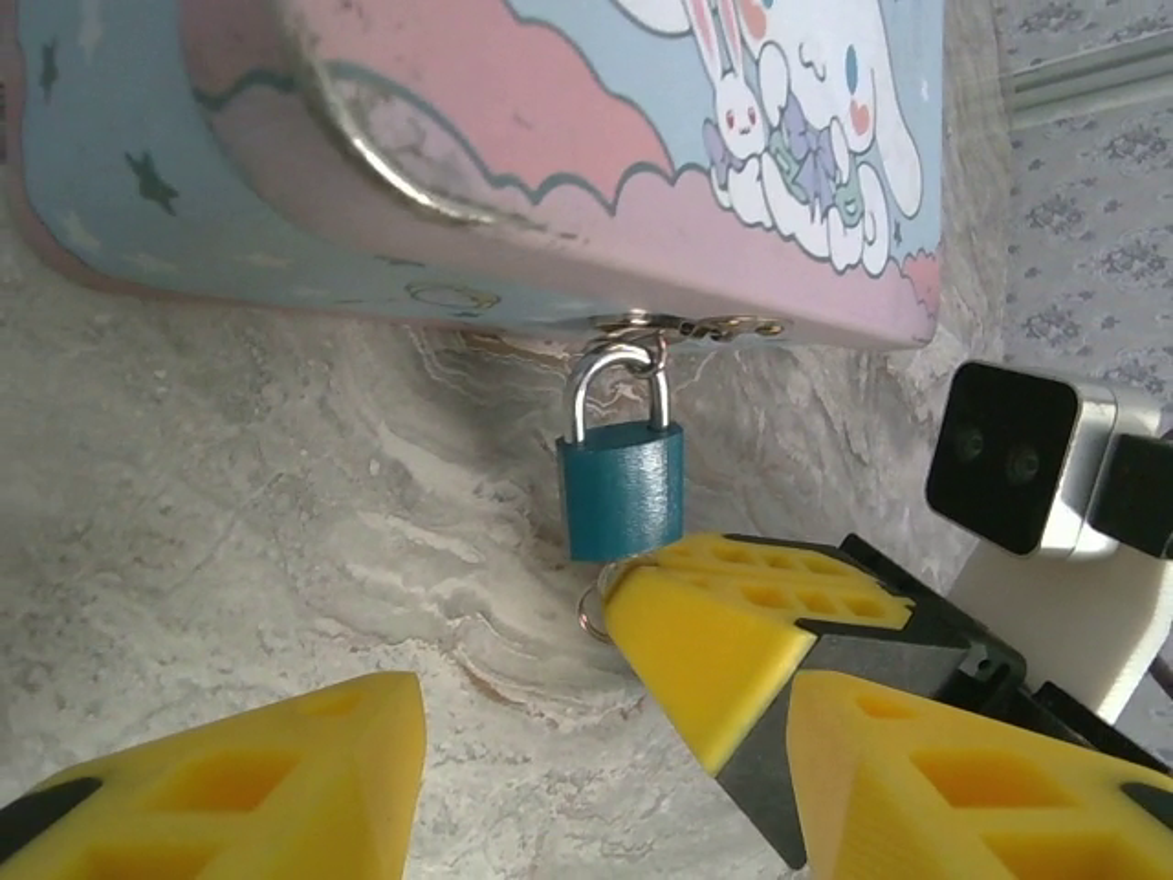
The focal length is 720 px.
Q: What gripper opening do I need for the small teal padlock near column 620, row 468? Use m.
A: 0.024 m.
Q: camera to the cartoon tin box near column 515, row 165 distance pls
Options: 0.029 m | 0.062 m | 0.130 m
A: 0.062 m
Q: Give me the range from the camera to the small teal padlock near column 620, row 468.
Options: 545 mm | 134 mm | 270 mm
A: 134 mm
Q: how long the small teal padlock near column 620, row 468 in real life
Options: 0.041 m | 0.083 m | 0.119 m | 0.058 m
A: 0.041 m
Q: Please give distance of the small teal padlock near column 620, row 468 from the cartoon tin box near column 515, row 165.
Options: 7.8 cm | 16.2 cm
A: 7.8 cm
